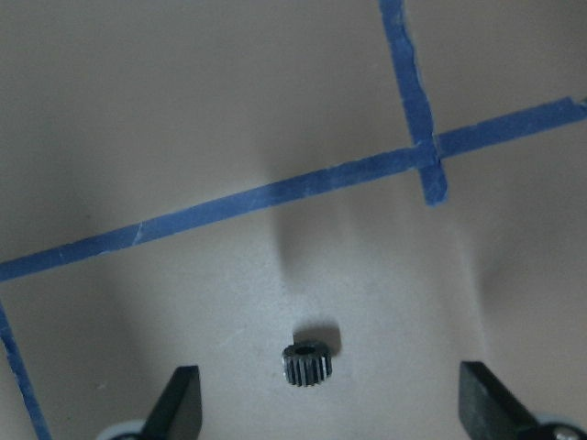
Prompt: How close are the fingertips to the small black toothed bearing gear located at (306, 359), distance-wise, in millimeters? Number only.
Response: 28

